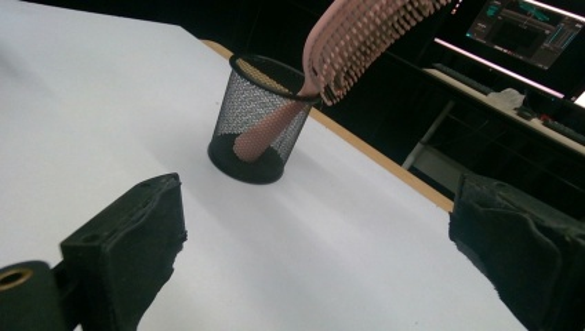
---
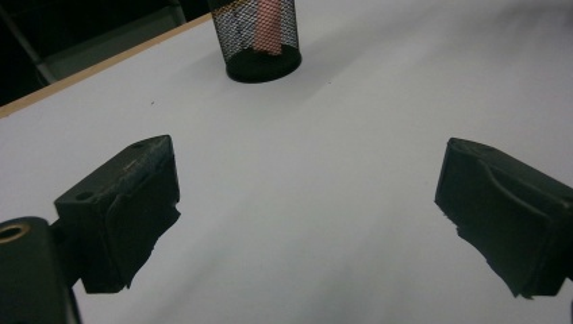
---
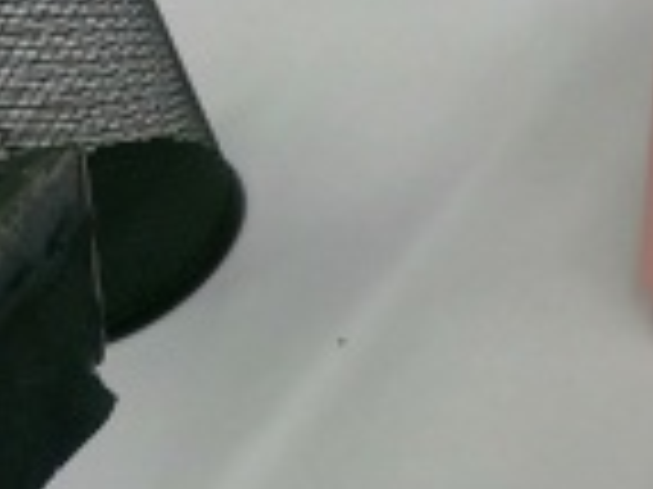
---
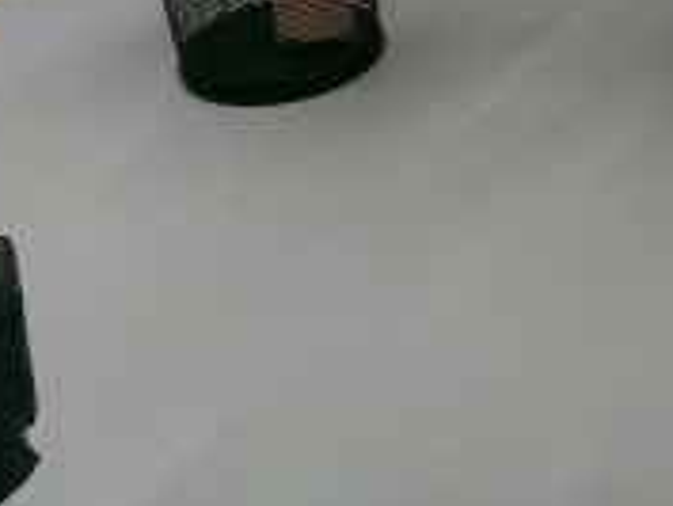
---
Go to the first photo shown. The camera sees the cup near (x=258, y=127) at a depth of 0.262 m.
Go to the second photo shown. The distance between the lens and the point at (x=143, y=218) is 0.078 m.
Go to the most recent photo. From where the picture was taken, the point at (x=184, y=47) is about 0.319 m away.
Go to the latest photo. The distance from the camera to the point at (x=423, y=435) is 0.181 m.
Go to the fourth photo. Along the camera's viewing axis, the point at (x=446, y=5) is 0.359 m out.
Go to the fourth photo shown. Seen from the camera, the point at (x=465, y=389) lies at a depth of 0.190 m.
